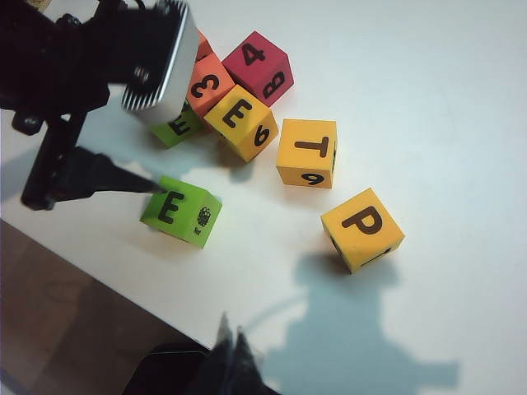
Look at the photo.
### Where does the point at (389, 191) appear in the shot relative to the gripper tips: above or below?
above

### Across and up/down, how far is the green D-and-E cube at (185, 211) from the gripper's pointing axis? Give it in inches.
left 2.9 in, down 4.5 in

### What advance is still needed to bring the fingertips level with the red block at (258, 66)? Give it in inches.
13.2 in

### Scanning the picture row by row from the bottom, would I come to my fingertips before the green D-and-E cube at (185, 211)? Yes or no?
yes

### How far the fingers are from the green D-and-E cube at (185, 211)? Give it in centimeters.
26.4 cm

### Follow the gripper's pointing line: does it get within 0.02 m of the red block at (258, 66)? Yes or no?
yes

